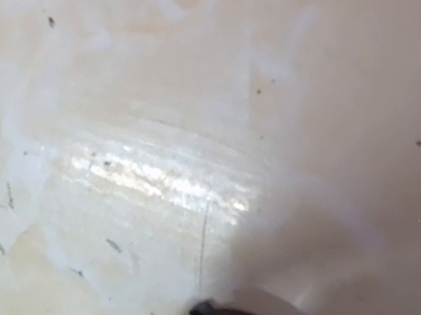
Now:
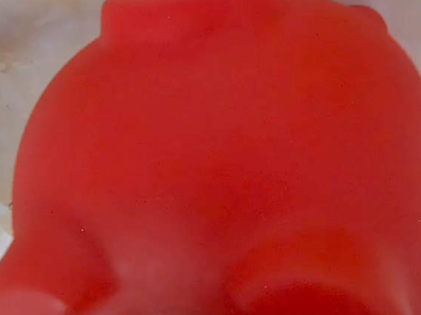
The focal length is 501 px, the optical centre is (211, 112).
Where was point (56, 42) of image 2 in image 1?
out of view
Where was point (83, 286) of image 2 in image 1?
out of view
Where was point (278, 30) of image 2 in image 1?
out of view
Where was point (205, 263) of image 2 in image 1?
out of view
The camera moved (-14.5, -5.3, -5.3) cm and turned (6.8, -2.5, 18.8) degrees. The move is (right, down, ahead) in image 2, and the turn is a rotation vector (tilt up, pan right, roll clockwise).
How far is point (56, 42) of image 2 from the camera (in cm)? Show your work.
Same point in image 1: out of view, so can't triangulate
Depth by eye ≈ 20.1 cm
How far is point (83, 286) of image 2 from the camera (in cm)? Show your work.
Same point in image 1: out of view, so can't triangulate
Depth by eye ≈ 8.6 cm
